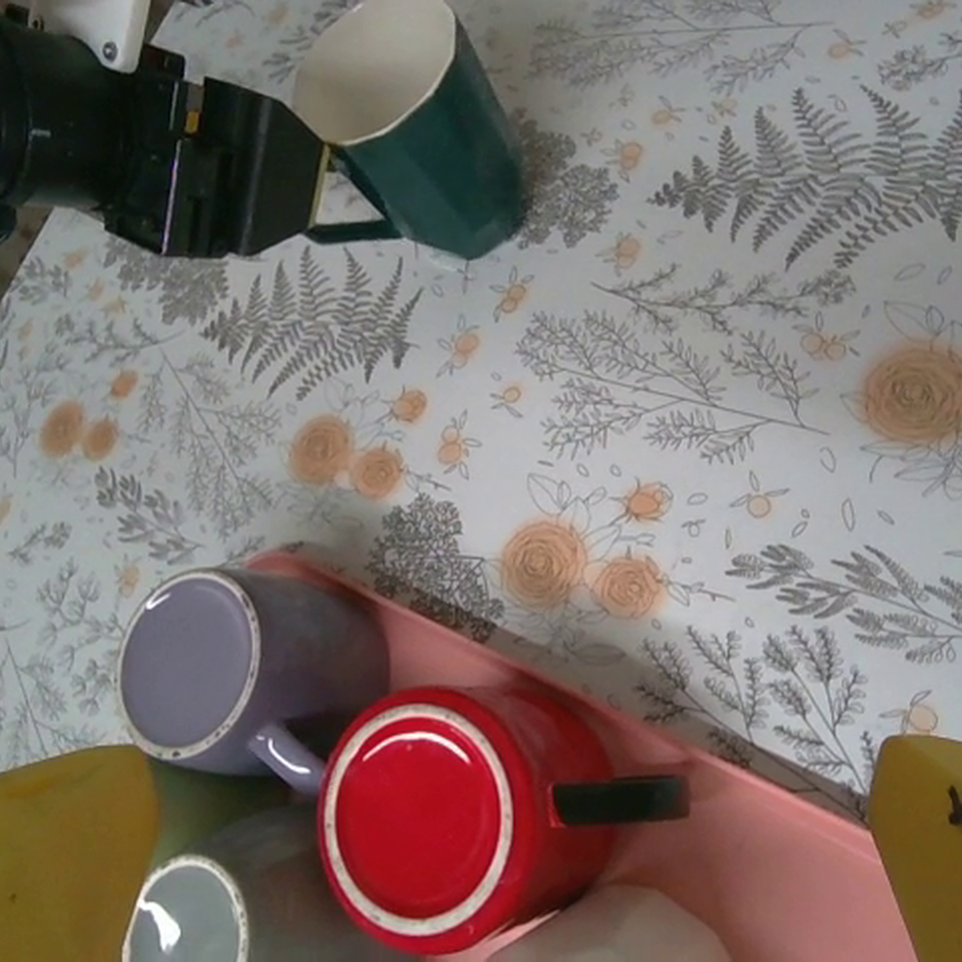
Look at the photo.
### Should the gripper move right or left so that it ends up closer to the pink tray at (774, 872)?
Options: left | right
right

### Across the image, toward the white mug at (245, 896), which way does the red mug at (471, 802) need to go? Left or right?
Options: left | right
left

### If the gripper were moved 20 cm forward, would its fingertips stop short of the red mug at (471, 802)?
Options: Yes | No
No

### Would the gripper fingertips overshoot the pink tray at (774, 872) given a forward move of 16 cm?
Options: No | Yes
Yes

